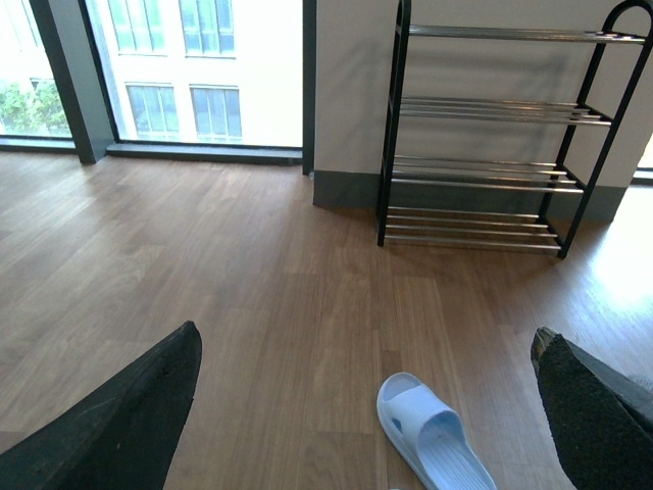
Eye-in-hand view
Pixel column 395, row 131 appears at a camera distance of 100.4 centimeters.
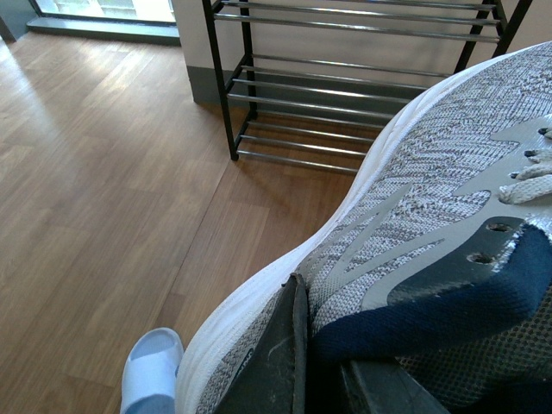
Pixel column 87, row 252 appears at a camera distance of 75.3 centimeters.
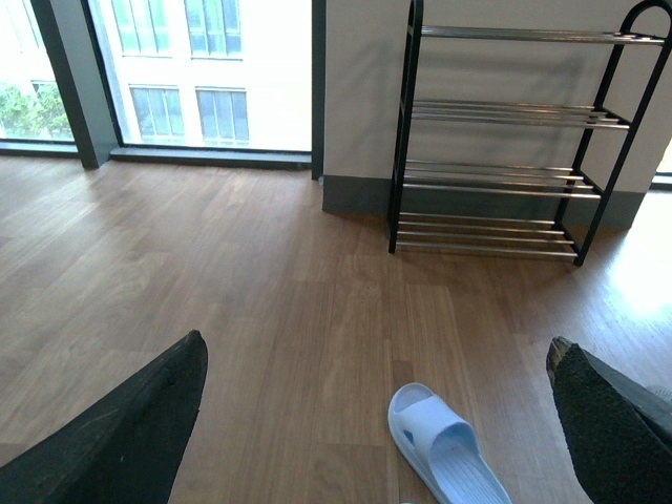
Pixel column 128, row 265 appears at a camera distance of 104.8 centimeters.
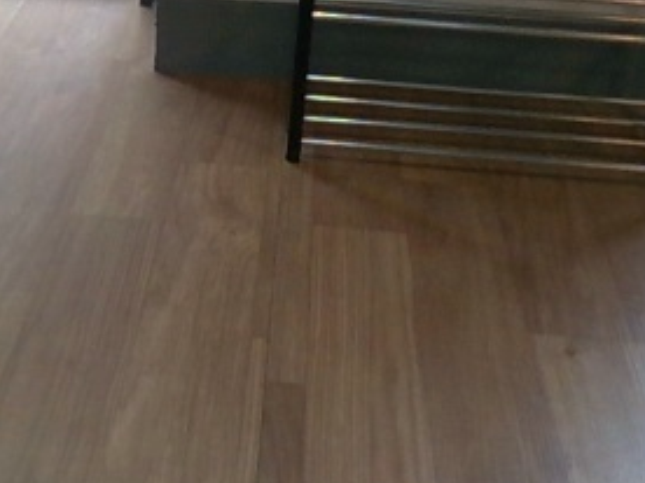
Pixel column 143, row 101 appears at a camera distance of 120.8 centimeters.
